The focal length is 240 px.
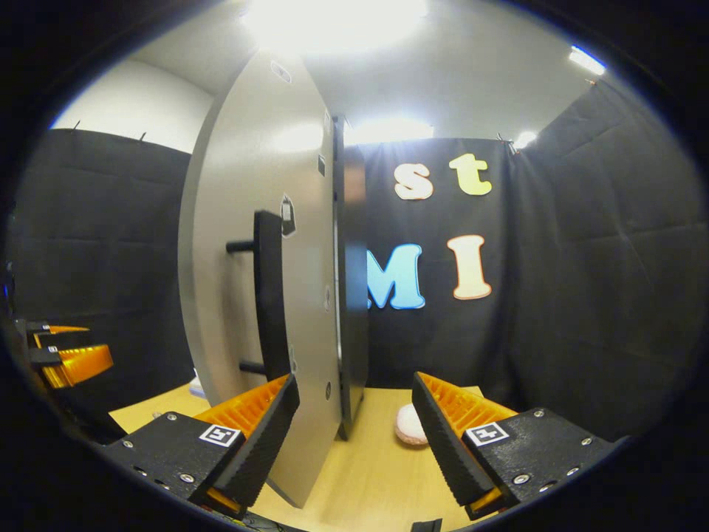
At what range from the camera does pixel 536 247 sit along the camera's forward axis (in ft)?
2.282

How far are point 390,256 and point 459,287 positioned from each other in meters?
0.306

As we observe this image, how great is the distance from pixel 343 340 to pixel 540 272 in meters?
0.744

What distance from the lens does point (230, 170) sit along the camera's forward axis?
141 mm

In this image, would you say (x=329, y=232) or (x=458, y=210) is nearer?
(x=329, y=232)

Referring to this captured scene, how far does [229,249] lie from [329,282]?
0.261 metres

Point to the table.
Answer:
(369, 480)

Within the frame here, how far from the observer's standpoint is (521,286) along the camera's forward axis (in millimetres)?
744

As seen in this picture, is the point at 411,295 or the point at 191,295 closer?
the point at 191,295

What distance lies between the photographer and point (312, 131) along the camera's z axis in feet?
1.005

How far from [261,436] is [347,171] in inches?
19.56

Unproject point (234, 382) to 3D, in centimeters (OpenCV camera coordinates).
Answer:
(-8.5, 9.2, 13.1)

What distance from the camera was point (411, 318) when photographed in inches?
33.35

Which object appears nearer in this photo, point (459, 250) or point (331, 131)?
point (331, 131)

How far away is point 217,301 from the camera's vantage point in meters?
0.131

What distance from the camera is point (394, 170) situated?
1027 mm

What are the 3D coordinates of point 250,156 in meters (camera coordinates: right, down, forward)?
(-0.086, -0.104, 0.164)

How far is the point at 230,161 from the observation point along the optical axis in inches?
5.50
